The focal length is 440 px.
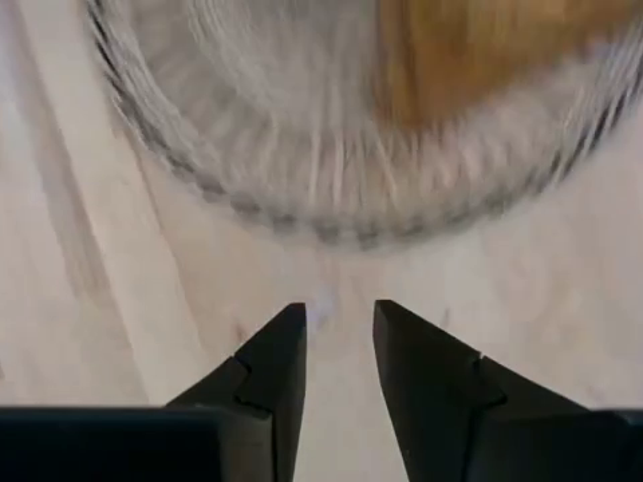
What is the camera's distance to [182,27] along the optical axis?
28.0 centimetres

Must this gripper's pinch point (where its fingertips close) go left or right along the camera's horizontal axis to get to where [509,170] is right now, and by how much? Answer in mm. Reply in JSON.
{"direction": "right", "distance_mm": 111}

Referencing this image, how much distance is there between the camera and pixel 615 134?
27.5cm

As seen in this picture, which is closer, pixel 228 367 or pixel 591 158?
pixel 228 367

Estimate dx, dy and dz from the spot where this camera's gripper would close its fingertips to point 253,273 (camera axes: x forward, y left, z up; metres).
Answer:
(0.170, 0.049, -0.002)

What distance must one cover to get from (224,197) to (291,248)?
55mm

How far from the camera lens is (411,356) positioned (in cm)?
7.9

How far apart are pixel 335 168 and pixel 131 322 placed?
0.554ft

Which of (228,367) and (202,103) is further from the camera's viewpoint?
(202,103)

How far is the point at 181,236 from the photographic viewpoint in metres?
0.28

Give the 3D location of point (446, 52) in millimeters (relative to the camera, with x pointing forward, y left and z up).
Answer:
(275, -78, 118)

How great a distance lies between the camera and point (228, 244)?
281 millimetres

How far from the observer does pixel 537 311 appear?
0.27 metres

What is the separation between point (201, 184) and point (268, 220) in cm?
5.0

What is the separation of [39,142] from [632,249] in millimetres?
392

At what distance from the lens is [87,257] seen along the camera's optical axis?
0.28 metres

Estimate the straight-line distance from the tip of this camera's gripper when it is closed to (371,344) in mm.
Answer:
176

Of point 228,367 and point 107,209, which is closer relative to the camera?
point 228,367

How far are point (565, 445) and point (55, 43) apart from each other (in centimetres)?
35.6

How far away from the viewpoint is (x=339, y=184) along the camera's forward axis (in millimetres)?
276

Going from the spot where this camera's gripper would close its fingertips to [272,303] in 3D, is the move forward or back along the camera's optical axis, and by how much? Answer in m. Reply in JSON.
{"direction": "forward", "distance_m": 0.169}

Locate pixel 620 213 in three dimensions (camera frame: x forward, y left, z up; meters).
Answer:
(0.275, -0.184, 0.017)

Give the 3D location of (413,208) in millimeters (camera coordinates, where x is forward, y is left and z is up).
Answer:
(274, -57, 20)

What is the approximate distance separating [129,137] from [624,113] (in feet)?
1.03

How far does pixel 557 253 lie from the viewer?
0.28m
